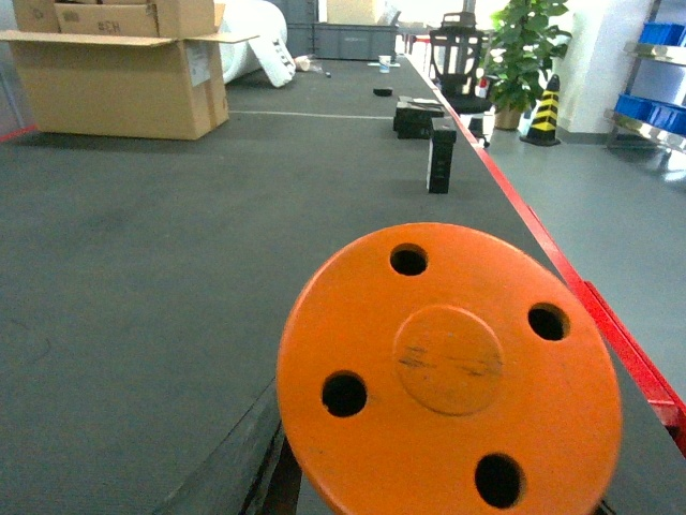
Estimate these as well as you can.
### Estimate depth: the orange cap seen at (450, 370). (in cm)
7.5 centimetres

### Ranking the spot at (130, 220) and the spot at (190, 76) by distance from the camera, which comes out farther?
the spot at (190, 76)

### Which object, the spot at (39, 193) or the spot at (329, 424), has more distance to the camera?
the spot at (39, 193)

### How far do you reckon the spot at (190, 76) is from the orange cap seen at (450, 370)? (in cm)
122.1 centimetres

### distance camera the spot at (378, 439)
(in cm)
7.1 centimetres

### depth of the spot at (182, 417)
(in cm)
40.0 centimetres

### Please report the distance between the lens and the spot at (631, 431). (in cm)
40.4 centimetres

